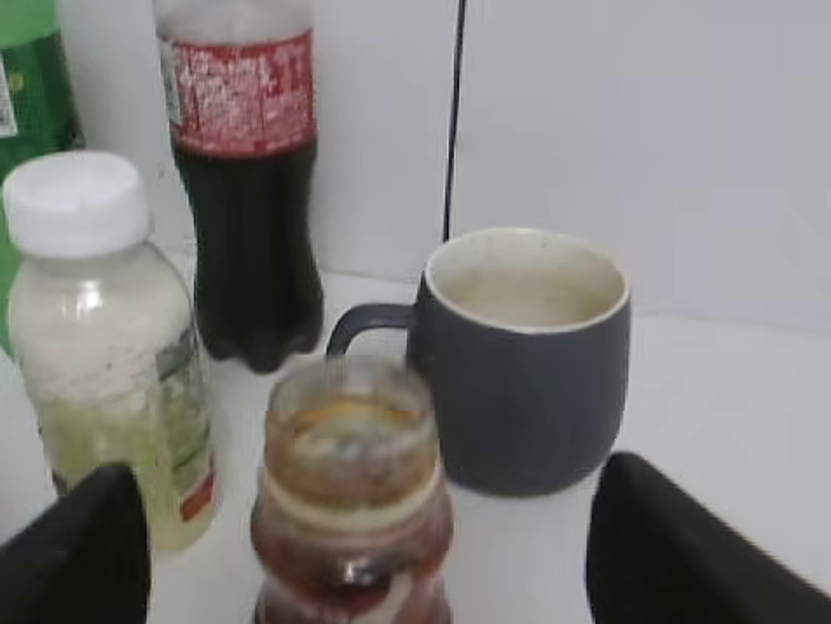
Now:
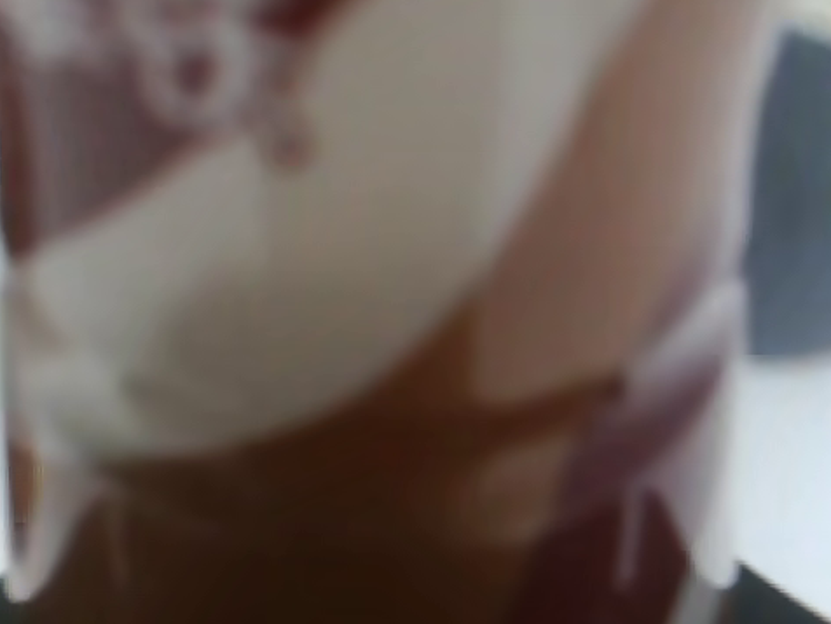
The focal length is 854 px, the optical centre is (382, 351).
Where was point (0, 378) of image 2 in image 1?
hidden
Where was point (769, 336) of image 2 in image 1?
[513, 483]
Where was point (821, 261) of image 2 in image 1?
[528, 438]
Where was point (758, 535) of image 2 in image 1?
[513, 611]
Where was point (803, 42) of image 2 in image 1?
[488, 326]
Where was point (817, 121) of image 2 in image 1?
[504, 365]
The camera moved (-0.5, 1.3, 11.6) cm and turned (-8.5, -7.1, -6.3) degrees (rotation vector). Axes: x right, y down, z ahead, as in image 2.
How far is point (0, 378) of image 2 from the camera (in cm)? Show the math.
In image 1: hidden, so can't triangulate
Depth ≈ 21.0 cm
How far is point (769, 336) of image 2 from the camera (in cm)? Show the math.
In image 1: (513, 483)
Lens distortion: small
Without the rotation = (513, 483) rotated by (8.5, 7.1, 6.3) degrees = (613, 377)
Parallax in x = 613 - 769 = -156 px
Pixels from centre = 613 - 382 = 231 px
Depth = (focal length × move right - pixels from centre × move ahead) / parallax = (854 × (-0.5) - 231 × 11.6) / (-156) = (-427 - 2679.6) / (-156) = -3106.6 / (-156) = 19.9 cm
